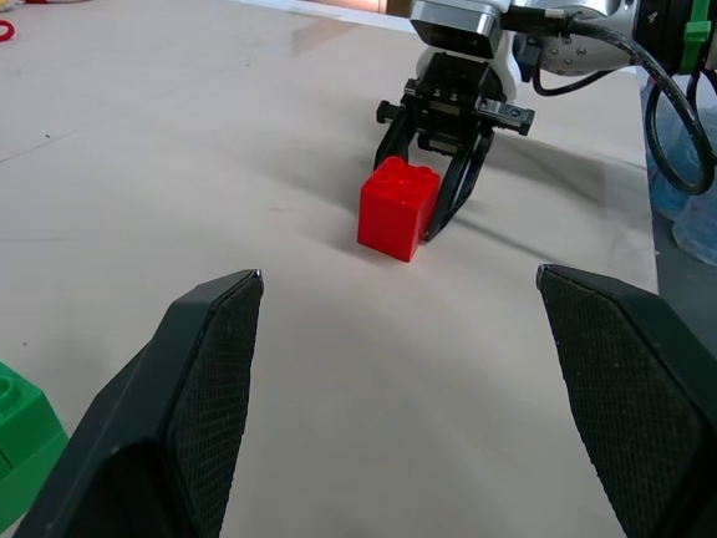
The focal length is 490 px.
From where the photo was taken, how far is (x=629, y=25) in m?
0.262

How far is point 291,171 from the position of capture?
325 millimetres

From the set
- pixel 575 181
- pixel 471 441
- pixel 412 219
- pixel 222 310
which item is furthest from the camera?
pixel 575 181

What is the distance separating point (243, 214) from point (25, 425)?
0.531 ft

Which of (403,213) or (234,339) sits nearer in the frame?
(234,339)

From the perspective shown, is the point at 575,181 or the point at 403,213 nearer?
the point at 403,213

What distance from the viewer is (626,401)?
0.228 ft

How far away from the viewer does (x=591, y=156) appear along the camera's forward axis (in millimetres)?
384

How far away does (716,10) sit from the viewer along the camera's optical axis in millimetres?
251

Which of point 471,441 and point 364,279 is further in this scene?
point 364,279

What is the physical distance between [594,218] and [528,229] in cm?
5.2

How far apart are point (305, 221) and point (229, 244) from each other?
1.84 inches

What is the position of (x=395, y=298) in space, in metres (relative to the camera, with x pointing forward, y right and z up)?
(0.238, 0.018, -0.014)

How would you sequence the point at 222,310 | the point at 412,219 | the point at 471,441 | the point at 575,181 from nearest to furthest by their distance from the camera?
1. the point at 222,310
2. the point at 471,441
3. the point at 412,219
4. the point at 575,181

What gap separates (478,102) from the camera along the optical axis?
277 millimetres

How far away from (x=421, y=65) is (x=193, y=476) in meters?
0.284

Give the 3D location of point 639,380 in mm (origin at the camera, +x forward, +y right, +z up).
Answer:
(67, 39, -15)

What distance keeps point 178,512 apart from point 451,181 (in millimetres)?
234

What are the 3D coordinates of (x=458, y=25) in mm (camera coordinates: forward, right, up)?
(223, 46, 113)

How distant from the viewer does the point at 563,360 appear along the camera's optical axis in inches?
3.66

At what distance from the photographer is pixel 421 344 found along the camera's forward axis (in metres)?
0.216

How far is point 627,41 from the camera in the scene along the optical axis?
9.55 inches

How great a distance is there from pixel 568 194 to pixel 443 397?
20.5 centimetres
